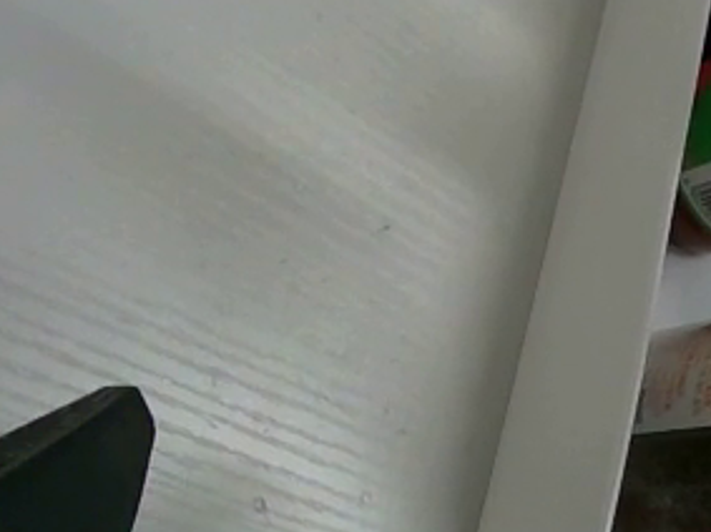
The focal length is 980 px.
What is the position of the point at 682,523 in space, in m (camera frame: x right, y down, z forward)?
(0.072, 0.057, 0.209)

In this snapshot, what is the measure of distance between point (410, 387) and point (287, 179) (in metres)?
0.05

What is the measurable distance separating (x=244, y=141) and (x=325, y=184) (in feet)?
0.07

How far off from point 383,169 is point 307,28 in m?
0.04

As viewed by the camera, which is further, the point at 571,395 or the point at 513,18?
the point at 513,18

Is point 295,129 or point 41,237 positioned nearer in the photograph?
point 41,237

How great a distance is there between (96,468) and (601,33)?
20.0cm

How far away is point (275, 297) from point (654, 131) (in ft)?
0.32

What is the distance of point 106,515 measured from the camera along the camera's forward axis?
13.8cm

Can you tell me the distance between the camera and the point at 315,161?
22.1 cm

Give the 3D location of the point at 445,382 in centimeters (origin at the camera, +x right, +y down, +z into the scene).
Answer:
(2.1, 2.7, 22.6)

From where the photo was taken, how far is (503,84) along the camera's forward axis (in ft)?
0.84

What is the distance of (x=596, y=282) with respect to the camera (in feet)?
0.73

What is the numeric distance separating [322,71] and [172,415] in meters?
0.09

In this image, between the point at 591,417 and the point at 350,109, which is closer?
the point at 591,417

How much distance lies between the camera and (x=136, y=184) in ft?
0.65

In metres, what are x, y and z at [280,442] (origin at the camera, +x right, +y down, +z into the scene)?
(-0.015, 0.036, 0.202)

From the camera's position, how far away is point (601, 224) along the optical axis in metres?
0.23

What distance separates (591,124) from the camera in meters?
0.26

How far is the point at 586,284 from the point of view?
0.740 feet

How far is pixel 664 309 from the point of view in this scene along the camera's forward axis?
10.58 inches

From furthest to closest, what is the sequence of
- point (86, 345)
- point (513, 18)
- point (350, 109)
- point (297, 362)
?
point (513, 18) > point (350, 109) > point (297, 362) > point (86, 345)

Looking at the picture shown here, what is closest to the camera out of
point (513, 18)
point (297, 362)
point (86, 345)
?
point (86, 345)
